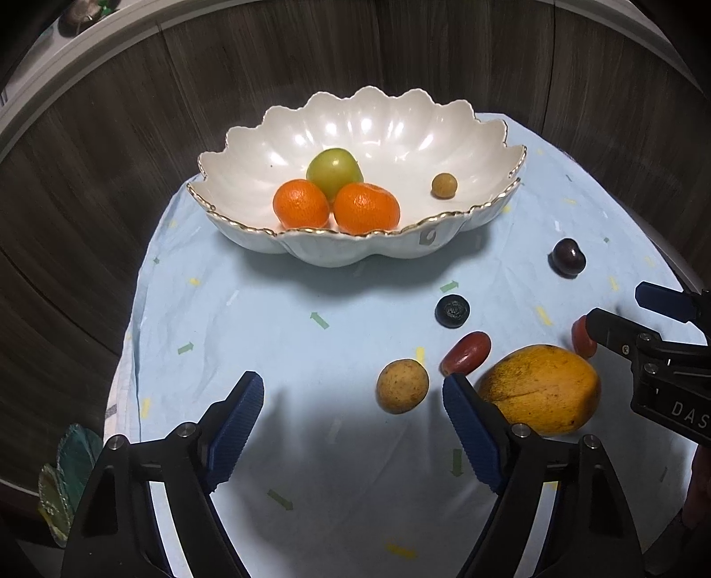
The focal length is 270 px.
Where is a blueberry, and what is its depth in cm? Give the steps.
Pixel: (453, 311)
Opposite edges: (444, 327), (460, 295)
Size in pixels = sqrt((460 - 444)^2 + (327 - 295)^2) = 36 px
Actual size ≈ 2.2 cm
Distance from the camera = focal length * actual size / size in pixels = 270 * 2.2 / 36 = 16.5 cm
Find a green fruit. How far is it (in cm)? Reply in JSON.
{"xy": [333, 171], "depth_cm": 19.0}
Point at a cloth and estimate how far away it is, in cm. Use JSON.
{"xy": [266, 320], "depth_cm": 17.6}
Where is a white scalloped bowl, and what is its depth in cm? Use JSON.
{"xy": [231, 147], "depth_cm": 23.0}
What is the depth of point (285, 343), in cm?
16.6
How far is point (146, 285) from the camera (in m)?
0.20
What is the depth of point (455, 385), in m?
0.10
